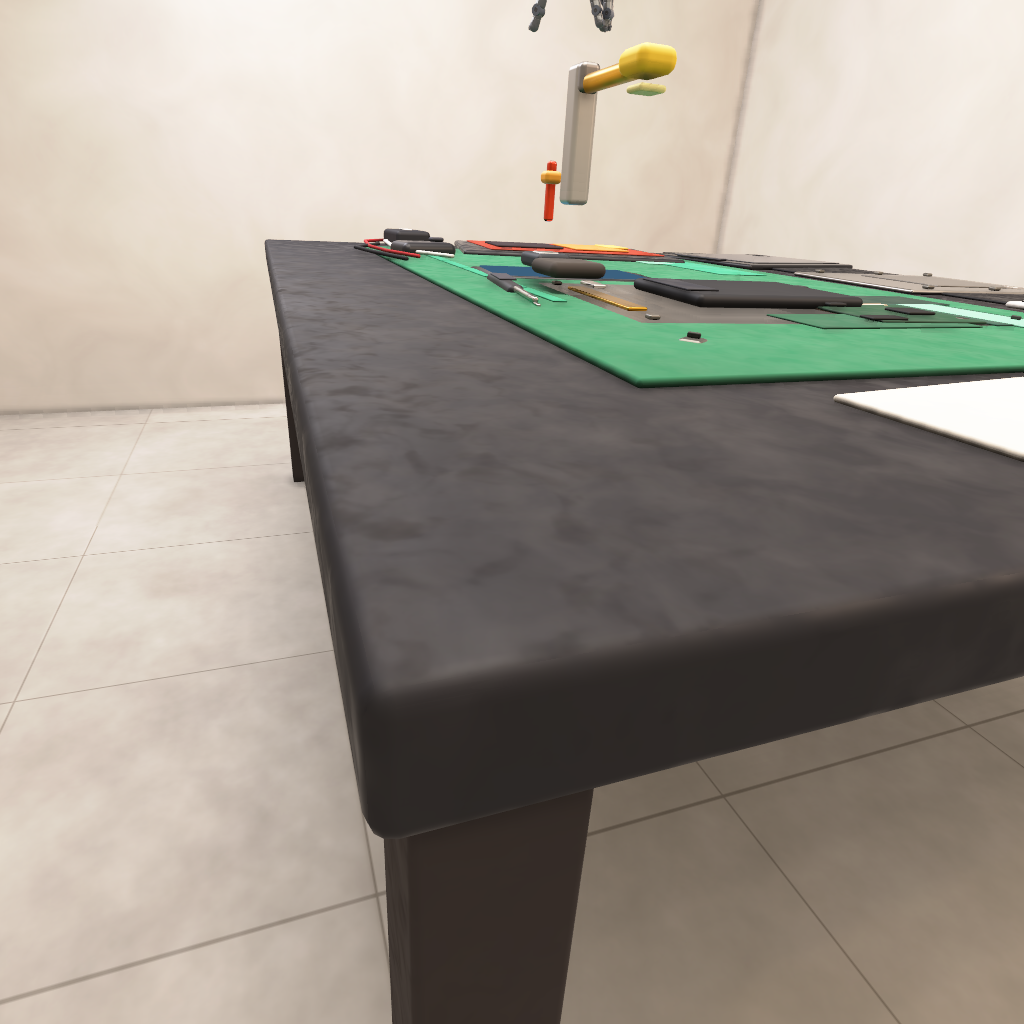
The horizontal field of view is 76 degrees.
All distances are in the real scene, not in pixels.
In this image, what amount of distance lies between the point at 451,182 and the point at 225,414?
1356mm

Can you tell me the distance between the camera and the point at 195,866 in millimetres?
892

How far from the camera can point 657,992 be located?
0.78 m

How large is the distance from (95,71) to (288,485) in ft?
5.23

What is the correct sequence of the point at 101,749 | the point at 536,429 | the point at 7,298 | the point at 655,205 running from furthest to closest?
the point at 655,205 → the point at 7,298 → the point at 101,749 → the point at 536,429

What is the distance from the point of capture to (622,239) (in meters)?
3.10

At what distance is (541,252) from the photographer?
103.2 cm

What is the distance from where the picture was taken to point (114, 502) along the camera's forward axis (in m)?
1.90

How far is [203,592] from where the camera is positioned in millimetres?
1500

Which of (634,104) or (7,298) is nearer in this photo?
(7,298)

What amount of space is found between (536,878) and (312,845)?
815mm

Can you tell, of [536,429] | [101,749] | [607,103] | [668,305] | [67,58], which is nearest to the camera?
[536,429]

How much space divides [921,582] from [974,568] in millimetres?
30

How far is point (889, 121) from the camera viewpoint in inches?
91.88

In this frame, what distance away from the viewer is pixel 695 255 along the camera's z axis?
73.35 inches

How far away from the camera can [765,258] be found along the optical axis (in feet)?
6.47

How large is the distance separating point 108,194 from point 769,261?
2.31 metres

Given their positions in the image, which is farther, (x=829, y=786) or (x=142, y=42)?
(x=142, y=42)

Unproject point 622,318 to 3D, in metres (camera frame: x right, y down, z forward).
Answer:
(0.127, -0.223, 0.752)

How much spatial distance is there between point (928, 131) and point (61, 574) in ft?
9.62

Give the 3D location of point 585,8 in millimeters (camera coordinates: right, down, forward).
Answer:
(298, -2040, 2644)

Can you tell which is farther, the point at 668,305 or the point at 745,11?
the point at 745,11

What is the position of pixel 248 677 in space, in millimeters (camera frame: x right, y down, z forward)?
(-503, 316, 1245)
